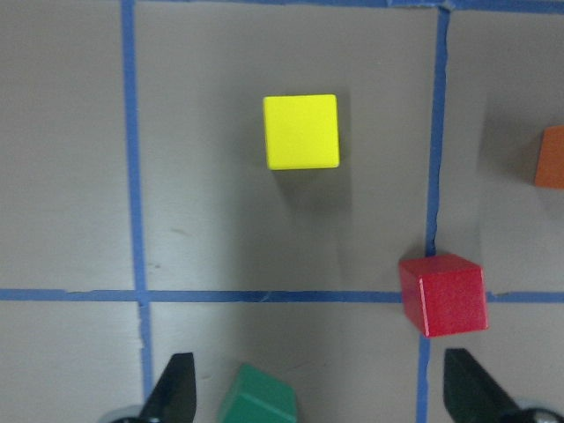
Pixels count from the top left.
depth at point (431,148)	13.1 in
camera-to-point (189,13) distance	12.4 in
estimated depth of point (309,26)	12.5 in
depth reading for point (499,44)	12.7 in
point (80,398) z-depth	13.8 in
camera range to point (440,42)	12.7 in
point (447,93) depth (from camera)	12.8 in
